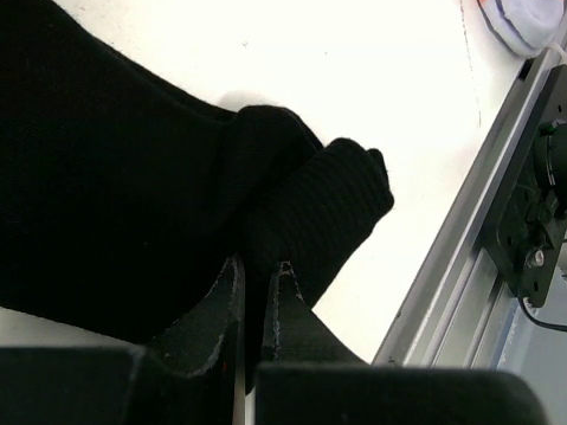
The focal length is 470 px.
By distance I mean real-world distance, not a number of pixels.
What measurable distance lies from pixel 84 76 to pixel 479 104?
0.243 meters

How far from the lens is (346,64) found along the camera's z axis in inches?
8.62

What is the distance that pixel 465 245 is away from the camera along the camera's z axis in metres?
0.260

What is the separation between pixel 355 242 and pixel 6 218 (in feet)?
0.350

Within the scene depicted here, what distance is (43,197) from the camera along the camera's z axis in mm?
126

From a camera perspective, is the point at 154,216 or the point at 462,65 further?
the point at 462,65

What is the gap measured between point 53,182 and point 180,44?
6.9 cm

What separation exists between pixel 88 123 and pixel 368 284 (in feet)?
0.441

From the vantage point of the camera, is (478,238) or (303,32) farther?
(478,238)

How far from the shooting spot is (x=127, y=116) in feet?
0.465

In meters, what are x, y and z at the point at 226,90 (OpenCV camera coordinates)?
(-0.021, -0.046, 0.175)

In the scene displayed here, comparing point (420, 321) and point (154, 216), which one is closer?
point (154, 216)

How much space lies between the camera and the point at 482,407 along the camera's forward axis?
32 mm

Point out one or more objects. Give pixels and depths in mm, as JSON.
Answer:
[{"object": "black sock", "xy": [83, 190], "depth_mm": 132}]

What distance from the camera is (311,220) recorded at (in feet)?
0.497

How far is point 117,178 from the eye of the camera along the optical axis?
0.453 feet

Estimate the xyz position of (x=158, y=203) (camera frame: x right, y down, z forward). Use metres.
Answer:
(-0.039, -0.003, 0.145)

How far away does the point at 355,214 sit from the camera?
0.520 ft
